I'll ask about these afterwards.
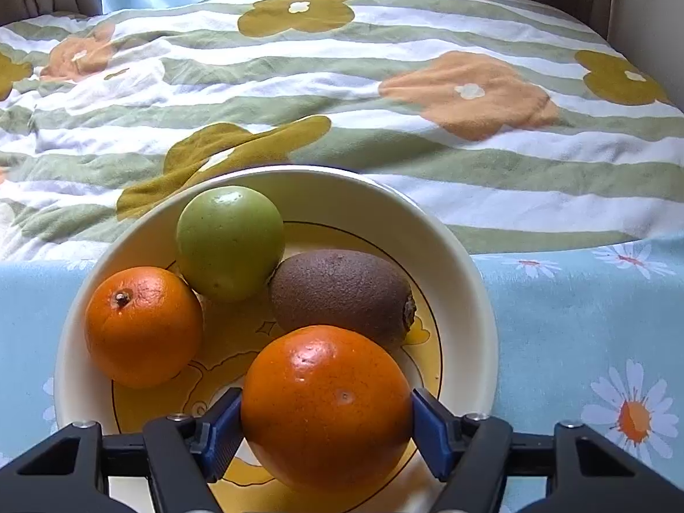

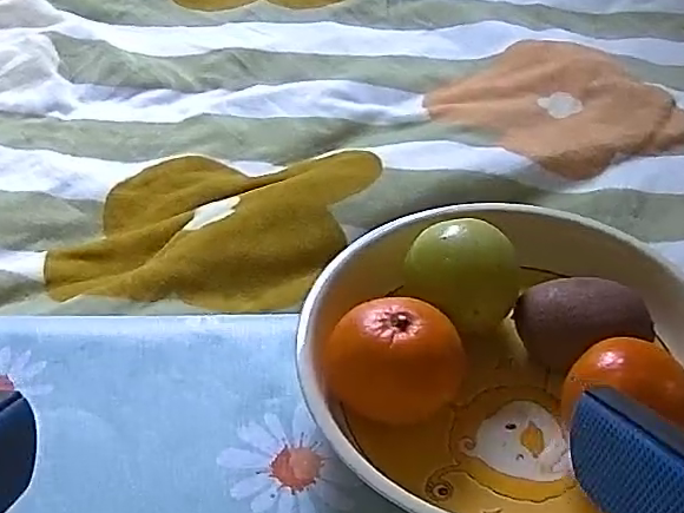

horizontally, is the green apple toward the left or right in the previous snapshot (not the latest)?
left
